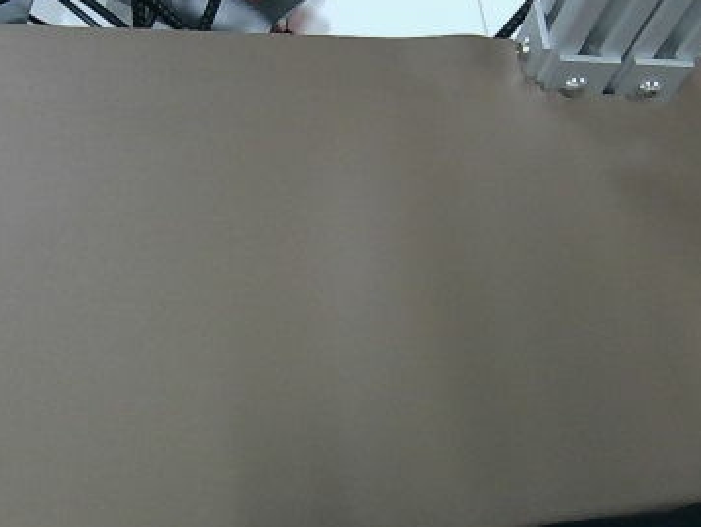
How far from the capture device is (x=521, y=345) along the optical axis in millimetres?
312

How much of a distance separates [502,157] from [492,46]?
56mm

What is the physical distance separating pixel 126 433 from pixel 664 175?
9.00 inches

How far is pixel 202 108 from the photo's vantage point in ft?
1.114

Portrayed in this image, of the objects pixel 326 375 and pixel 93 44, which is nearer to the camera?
pixel 326 375

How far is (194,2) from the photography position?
15.30 inches

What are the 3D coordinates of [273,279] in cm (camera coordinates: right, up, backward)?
(-2.6, -0.5, -30.8)

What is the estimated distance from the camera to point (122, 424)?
0.272 m

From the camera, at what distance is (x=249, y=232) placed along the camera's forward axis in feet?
1.038

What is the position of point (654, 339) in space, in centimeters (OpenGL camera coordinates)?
(10.8, -2.7, -32.3)

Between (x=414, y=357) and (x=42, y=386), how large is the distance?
11.8 cm

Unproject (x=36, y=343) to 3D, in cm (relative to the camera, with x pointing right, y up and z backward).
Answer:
(-9.7, -2.5, -28.1)

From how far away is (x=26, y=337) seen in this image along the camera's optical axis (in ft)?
0.925

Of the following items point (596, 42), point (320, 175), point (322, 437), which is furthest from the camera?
point (596, 42)

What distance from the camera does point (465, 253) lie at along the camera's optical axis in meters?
0.327

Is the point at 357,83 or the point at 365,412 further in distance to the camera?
the point at 357,83

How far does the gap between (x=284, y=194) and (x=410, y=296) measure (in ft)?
0.191

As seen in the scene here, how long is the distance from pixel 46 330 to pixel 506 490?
0.152 meters

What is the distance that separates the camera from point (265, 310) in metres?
0.302

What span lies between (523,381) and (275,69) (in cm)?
15.2

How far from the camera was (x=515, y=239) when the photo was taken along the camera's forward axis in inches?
13.17

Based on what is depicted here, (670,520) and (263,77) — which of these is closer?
(670,520)

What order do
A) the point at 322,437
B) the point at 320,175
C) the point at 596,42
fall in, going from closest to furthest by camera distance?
the point at 322,437 → the point at 320,175 → the point at 596,42
